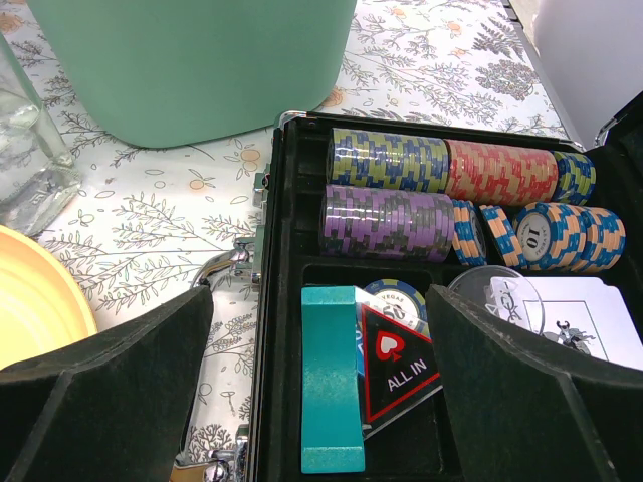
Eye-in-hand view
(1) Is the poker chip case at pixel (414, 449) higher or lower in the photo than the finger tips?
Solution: In the photo, the poker chip case at pixel (414, 449) appears lower than the finger tips.
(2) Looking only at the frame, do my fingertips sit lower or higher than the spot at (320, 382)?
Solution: The fingertips are higher in the frame.
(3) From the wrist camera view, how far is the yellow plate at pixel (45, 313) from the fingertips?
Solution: The yellow plate is 5.2 inches away.
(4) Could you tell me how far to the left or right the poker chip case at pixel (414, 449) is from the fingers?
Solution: Something like 1.7 inches to the right.
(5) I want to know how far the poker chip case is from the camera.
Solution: Around 6.9 inches.
